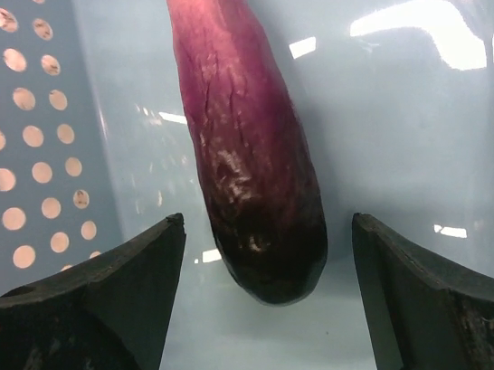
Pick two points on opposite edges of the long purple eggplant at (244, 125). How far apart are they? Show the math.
Real span ≈ 3.7 cm
Edges: (192, 138), (295, 113)
Span in pixels = sqrt((295 - 192)^2 + (138 - 113)^2) = 106 px
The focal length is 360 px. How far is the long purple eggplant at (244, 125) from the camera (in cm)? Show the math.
Depth = focal length * real span / span in pixels = 360 * 3.7 / 106 = 12.6 cm
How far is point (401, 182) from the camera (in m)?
0.148
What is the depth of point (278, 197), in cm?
11.8
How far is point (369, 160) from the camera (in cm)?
15.0
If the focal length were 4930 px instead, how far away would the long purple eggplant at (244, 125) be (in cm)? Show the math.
Depth = focal length * real span / span in pixels = 4930 * 3.7 / 106 = 172.1 cm
